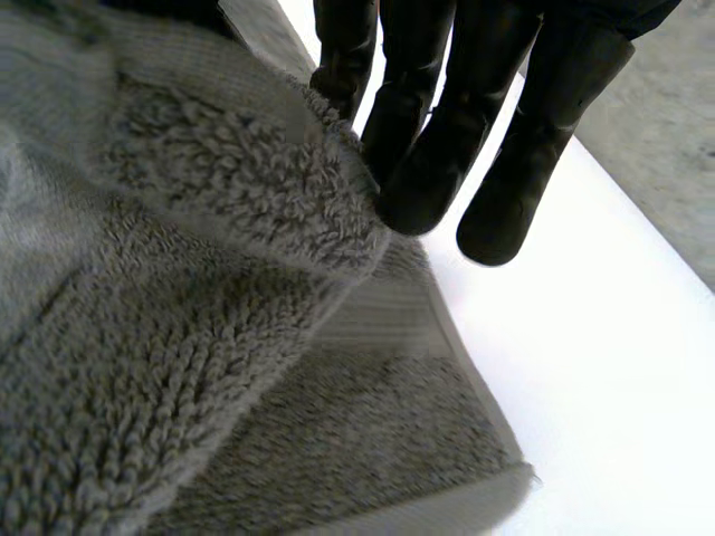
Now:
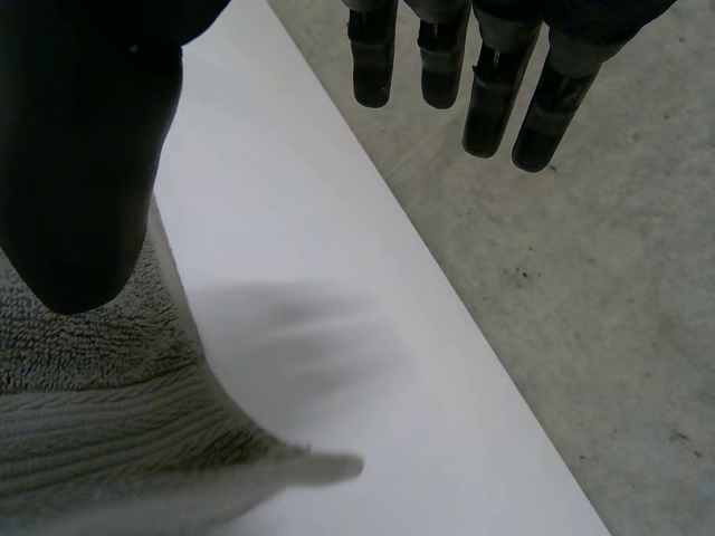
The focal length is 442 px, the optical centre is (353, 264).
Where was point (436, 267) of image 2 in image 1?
[593, 161]
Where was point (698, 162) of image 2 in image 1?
out of view
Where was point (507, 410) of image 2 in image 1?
[700, 306]
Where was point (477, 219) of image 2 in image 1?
[644, 98]
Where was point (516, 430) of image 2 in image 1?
[714, 326]
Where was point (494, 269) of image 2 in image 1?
[669, 153]
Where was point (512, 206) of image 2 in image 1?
[694, 73]
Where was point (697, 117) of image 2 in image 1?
out of view
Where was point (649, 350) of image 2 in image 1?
out of view
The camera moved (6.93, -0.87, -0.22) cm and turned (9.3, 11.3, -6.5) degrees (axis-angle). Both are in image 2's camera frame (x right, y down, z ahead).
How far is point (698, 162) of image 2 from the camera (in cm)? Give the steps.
In image 1: out of view, so can't triangulate
Estimated depth ~ 39.2 cm
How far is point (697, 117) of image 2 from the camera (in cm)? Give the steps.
In image 1: out of view, so can't triangulate
Estimated depth ~ 39.3 cm
